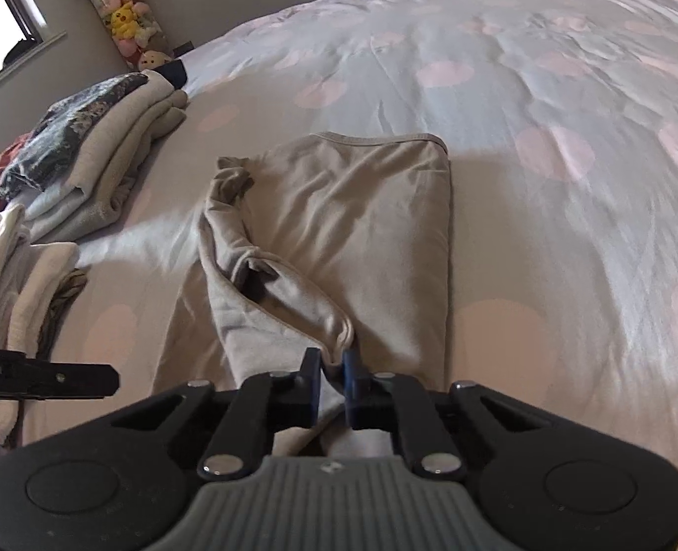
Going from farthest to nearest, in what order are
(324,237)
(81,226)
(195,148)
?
(195,148)
(81,226)
(324,237)

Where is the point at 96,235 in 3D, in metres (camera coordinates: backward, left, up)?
(-0.396, 0.307, 0.050)

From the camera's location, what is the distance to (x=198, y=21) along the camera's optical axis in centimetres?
158.3

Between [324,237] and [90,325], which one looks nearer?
[324,237]

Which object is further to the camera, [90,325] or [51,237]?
[51,237]

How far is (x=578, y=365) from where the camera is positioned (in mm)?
159

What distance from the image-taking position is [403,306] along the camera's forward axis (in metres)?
0.16

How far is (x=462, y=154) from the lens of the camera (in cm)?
27.9

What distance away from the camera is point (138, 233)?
361 mm

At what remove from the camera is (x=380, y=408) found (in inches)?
3.58

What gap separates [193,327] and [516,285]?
0.20m

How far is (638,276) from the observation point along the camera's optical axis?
171 millimetres

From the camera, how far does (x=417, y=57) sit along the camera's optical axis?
419 mm

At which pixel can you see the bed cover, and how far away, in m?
(562,133), 0.262 m

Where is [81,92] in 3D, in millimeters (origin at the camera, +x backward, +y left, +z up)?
(-476, 449, 318)

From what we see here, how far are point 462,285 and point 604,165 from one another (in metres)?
0.17

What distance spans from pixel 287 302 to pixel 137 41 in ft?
6.99

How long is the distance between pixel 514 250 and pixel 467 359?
0.08 metres
